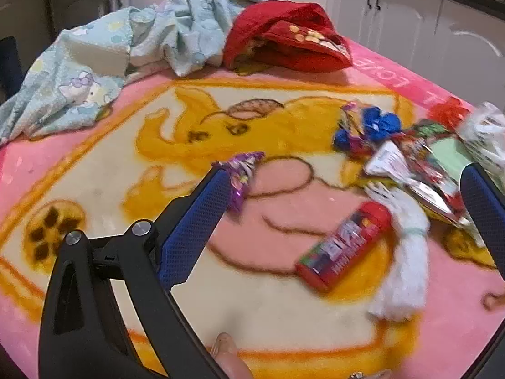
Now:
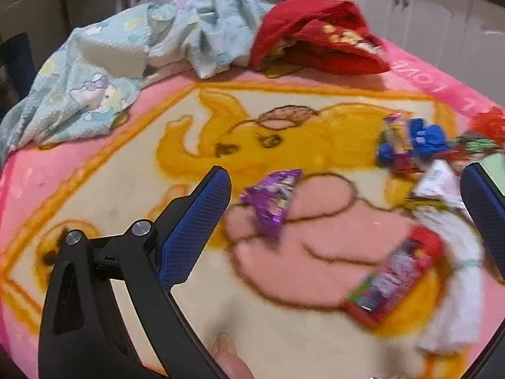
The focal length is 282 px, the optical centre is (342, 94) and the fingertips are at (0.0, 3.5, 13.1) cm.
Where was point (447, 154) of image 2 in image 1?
[396, 136]
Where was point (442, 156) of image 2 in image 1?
[392, 138]
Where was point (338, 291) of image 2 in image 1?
[292, 257]
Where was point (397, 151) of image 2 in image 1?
[351, 135]
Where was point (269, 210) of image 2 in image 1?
[232, 185]
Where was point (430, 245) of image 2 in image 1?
[379, 217]
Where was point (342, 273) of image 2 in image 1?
[296, 242]
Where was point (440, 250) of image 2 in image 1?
[388, 221]
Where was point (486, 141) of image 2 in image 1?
[438, 126]
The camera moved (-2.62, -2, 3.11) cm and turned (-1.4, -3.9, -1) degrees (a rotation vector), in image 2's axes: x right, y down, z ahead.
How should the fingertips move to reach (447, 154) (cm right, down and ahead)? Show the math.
Match in image 1: (396, 136)
Lens distortion: too large to triangulate
Depth by eye ≈ 26.2 cm
Right of the camera ≈ 10.5 cm
Down from the camera ≈ 6.0 cm
From the fingertips = (right, down, depth) - fingertips = (10.5, 6.0, 26.2) - (0.0, 3.5, 13.1) = (10.5, 2.5, 13.1) cm
Would the fingertips close on that exact spot? no
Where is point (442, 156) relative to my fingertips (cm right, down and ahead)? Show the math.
Match in image 1: (392, 138)
Lens distortion: too large to triangulate
Depth by eye ≈ 26.3 cm
Right of the camera ≈ 10.0 cm
Down from the camera ≈ 6.2 cm
From the fingertips = (right, down, depth) - fingertips = (10.0, 6.2, 26.3) - (0.0, 3.5, 13.1) = (10.0, 2.7, 13.2) cm
Would the fingertips close on that exact spot? no
